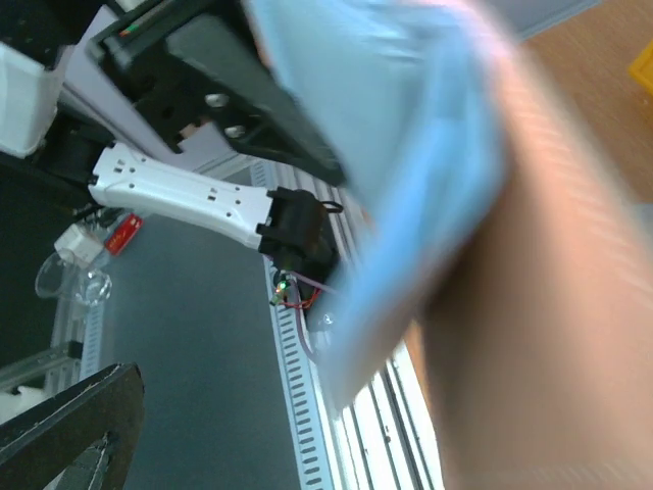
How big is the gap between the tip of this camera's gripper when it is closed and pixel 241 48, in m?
0.12

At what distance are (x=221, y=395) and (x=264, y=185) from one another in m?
0.35

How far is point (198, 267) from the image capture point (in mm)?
683

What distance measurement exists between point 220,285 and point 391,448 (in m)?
0.35

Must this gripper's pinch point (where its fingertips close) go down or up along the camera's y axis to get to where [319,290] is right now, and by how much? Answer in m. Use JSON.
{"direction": "down", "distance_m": 0.033}

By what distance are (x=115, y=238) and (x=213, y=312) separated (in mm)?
319

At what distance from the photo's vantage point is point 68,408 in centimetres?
6.9

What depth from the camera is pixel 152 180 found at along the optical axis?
444 millimetres

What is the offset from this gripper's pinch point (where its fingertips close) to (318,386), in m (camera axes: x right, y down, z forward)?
(-0.007, 0.149, 0.412)

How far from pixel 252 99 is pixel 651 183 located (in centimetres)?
51.6

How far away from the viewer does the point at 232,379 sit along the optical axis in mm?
562

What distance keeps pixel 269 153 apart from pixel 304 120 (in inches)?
1.56

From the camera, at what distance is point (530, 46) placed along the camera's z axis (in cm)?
61.9

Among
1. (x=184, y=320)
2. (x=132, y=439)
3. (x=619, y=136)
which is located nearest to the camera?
(x=132, y=439)

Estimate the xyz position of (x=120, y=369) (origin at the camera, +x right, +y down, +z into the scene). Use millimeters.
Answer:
(-44, 28, 87)

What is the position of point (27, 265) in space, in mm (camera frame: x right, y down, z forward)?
(-636, 51, 851)

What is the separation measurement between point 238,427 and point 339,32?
0.54 m

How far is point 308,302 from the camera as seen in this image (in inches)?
21.91

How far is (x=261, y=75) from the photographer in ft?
0.48

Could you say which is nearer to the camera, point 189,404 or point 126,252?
point 189,404

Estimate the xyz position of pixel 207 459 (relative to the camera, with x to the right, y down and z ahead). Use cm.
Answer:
(-15.3, 28.6, 52.3)

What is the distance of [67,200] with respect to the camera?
0.43 m

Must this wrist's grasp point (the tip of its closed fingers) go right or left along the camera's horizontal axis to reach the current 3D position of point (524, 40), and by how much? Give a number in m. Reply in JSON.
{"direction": "right", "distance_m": 0.318}

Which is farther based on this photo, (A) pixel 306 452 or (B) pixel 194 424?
(B) pixel 194 424

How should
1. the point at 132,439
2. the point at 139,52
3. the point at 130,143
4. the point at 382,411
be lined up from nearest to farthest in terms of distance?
the point at 132,439
the point at 139,52
the point at 382,411
the point at 130,143

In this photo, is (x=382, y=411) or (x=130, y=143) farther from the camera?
(x=130, y=143)

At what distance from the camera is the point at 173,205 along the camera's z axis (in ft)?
1.47
